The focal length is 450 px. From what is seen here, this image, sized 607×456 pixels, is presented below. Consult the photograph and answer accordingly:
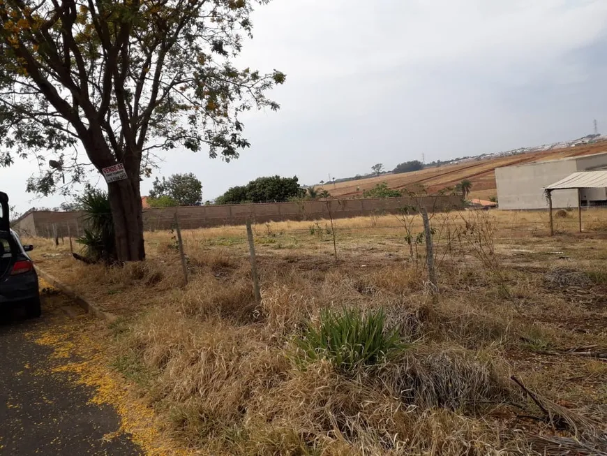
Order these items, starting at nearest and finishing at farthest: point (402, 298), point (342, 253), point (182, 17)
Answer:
point (402, 298), point (182, 17), point (342, 253)

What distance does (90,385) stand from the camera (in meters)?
4.40

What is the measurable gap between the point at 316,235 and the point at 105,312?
16.0m

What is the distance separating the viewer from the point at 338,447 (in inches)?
103

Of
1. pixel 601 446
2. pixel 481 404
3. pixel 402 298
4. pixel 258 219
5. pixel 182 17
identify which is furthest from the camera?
pixel 258 219

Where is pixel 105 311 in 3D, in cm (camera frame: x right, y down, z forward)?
(-312, 132, 706)

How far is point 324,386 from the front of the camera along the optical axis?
10.2 ft

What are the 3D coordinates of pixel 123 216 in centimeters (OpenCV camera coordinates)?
(-432, -28, 1070)

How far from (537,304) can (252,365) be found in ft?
13.9

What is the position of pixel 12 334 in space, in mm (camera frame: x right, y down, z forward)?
(-4218, 1540, 6492)

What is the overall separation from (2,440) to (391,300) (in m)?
3.67

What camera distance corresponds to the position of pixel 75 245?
21516 millimetres

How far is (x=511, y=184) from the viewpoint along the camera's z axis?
42.4m

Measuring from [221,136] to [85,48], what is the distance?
4.05m

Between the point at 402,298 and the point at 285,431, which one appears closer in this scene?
the point at 285,431

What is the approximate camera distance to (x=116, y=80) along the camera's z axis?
34.2ft

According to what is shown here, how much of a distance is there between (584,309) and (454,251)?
21.4 feet

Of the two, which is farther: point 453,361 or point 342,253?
point 342,253

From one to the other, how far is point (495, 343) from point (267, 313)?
7.96 ft

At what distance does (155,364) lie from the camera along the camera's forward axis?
4465 millimetres

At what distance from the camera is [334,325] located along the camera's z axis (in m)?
3.64

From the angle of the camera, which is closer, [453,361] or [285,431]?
[285,431]

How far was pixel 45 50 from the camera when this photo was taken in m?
9.02
